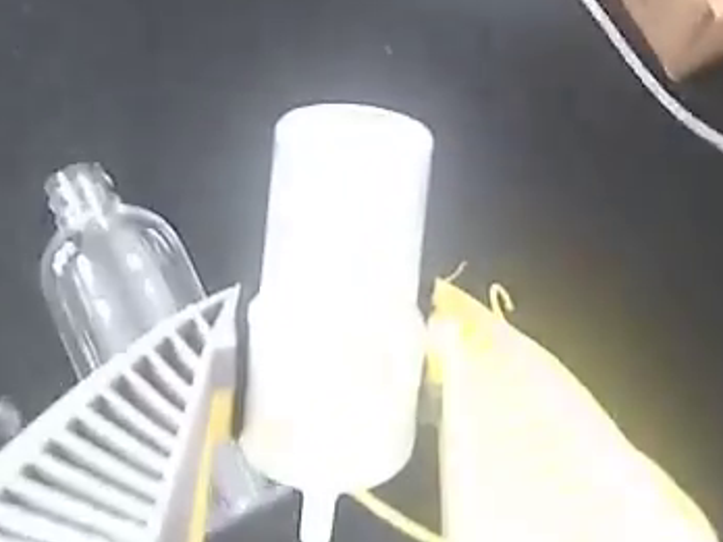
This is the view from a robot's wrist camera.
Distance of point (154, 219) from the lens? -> 12.1 in
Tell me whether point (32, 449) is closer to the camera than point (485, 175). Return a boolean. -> true
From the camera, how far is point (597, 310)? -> 11.3 in
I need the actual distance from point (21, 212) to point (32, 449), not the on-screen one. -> 9.2 in
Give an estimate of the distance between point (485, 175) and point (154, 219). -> 4.2 in
